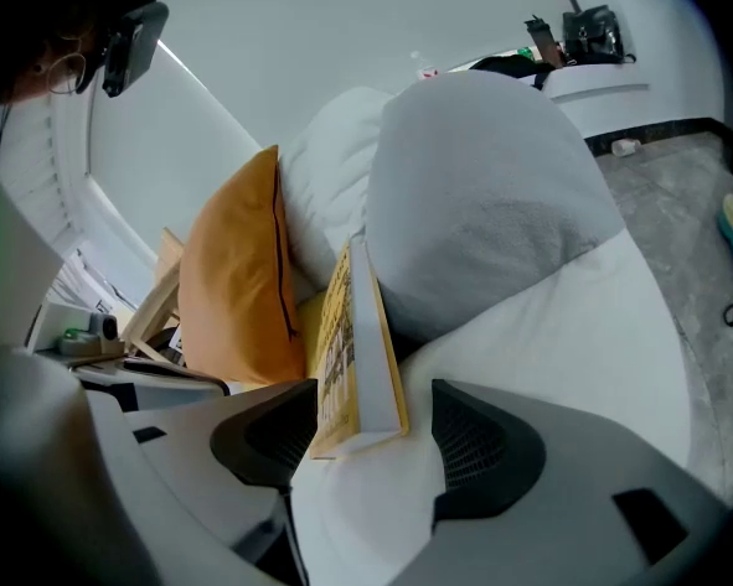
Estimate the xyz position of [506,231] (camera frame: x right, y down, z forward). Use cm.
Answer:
(7.3, -3.2, 8.1)

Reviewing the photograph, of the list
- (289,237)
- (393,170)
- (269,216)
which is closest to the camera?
(393,170)

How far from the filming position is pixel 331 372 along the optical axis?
128 mm

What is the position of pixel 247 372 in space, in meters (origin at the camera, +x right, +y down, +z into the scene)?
(-0.190, 0.127, 0.263)

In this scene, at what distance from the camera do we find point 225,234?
30.3cm

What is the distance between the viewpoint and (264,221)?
329 millimetres

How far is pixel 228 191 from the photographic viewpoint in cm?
32.6

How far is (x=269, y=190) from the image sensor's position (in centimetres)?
34.7

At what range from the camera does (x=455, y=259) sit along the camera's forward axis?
109 mm

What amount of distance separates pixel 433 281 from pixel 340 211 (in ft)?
0.701

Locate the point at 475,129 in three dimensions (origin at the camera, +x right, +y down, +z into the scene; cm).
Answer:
(6.0, -9.2, 7.5)

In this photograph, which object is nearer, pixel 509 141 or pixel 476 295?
pixel 509 141

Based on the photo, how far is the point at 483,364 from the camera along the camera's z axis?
0.077 m

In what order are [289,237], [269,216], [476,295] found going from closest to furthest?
[476,295] → [269,216] → [289,237]

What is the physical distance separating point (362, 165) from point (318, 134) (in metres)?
0.152

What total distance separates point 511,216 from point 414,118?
106mm

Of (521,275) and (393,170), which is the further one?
(393,170)

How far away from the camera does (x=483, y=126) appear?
7.2 cm

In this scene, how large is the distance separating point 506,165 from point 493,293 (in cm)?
7.1

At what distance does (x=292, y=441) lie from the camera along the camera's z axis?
66 millimetres

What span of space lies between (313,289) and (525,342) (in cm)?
45.1
